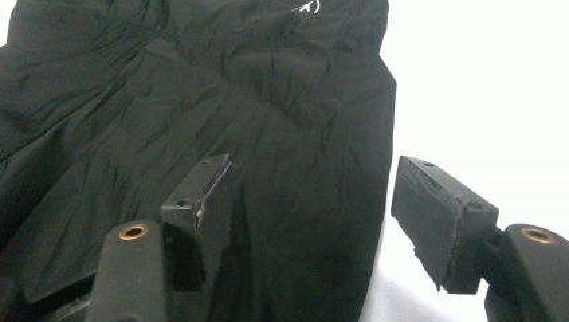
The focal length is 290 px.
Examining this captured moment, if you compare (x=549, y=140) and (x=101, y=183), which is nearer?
(x=549, y=140)

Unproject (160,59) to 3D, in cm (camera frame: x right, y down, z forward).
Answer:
(-10.6, -8.6, 24.8)

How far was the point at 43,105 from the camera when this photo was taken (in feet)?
0.74

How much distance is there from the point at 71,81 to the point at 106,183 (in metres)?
0.11

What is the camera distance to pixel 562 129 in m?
0.17

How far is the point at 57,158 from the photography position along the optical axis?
20.3 cm

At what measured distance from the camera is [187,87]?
229 mm

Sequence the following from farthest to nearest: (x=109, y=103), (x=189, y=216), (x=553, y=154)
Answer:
1. (x=109, y=103)
2. (x=553, y=154)
3. (x=189, y=216)

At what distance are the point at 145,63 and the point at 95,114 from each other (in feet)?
0.20

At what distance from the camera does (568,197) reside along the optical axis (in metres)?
0.15

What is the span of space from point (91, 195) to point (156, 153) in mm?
48

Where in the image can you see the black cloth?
(235, 86)

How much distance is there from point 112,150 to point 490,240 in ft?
0.72

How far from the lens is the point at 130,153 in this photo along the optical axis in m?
0.20

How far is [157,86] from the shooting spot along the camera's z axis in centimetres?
23.3

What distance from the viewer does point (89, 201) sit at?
0.614 feet

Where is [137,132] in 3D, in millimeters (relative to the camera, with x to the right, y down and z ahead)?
(-106, -21, 211)

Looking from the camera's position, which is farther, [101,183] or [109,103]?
[109,103]
